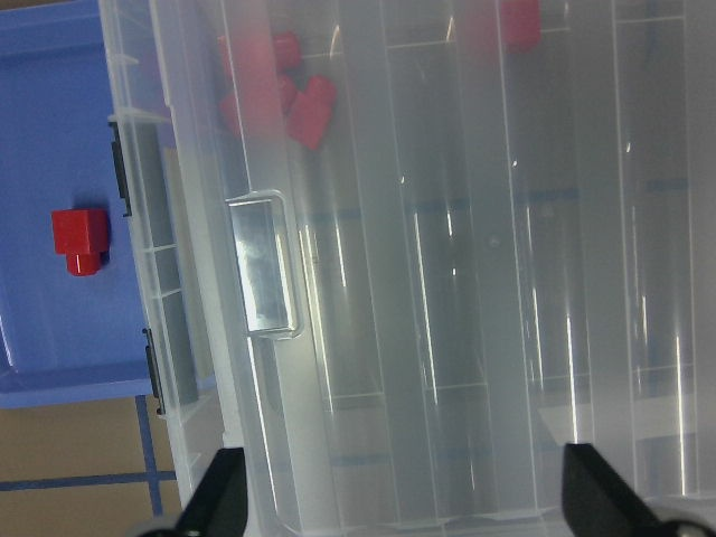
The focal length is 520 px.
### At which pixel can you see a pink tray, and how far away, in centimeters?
can't see any pink tray

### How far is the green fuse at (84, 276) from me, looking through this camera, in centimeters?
not found

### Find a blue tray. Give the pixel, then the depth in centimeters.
(45, 134), 45 cm

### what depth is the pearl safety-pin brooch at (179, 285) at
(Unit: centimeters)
pearl safety-pin brooch not visible

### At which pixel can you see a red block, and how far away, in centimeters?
(81, 237), 43 cm

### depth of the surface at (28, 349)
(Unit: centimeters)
48 cm

